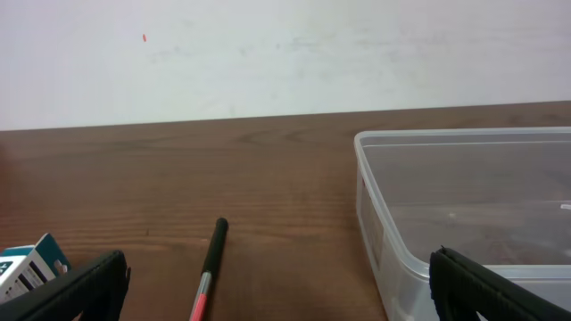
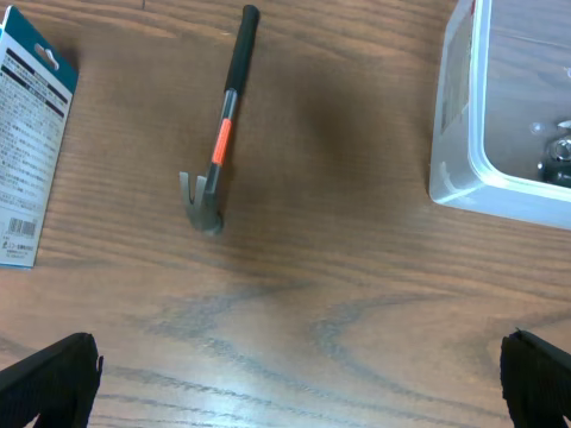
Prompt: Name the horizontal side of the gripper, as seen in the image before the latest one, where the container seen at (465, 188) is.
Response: right

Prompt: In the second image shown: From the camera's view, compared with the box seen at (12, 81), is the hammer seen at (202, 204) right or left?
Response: right

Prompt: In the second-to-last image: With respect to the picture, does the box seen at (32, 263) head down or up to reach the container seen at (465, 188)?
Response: up

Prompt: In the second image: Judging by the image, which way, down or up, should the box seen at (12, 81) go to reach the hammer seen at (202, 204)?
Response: down

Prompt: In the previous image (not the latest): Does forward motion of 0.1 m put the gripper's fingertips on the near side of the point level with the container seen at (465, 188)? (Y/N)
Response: Y

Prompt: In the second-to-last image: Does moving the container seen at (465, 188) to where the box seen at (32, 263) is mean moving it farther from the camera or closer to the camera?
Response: closer

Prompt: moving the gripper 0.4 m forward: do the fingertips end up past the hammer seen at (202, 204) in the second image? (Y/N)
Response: Y

